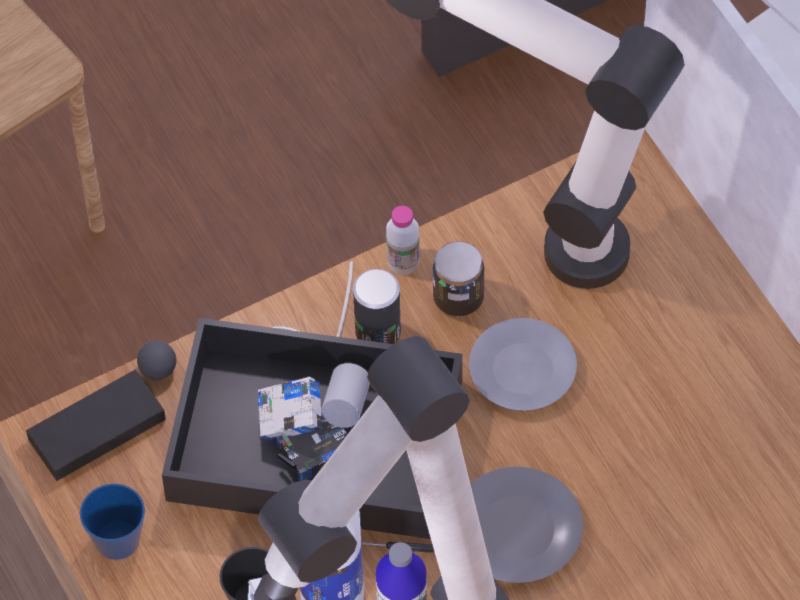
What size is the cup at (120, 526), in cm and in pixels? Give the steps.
True size ≈ 10.1 cm
Edge pixels: (97, 488), (135, 550)
Size in the image = √((135 − 97)² + (550 − 488)²) = 73 px
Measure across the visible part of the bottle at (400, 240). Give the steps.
True size ≈ 4.5 cm
Edge pixels: (387, 241), (418, 239)
Size in the image = √((418 − 387)² + (241 − 239)²) = 31 px
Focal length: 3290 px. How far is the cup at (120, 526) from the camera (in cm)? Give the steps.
Depth = focal length × true size ÷ size in the image = 3290 × 10.1 ÷ 73 = 455.2 cm
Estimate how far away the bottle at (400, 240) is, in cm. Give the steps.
Depth = focal length × true size ÷ size in the image = 3290 × 4.5 ÷ 31 = 477.6 cm
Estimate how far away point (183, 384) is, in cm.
463.4
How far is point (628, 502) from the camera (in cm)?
460.8
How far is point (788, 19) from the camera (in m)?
5.32
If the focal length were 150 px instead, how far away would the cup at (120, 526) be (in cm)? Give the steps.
Depth = focal length × true size ÷ size in the image = 150 × 10.1 ÷ 73 = 20.8 cm
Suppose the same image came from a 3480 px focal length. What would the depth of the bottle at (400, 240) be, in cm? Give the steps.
Depth = focal length × true size ÷ size in the image = 3480 × 4.5 ÷ 31 = 505.2 cm
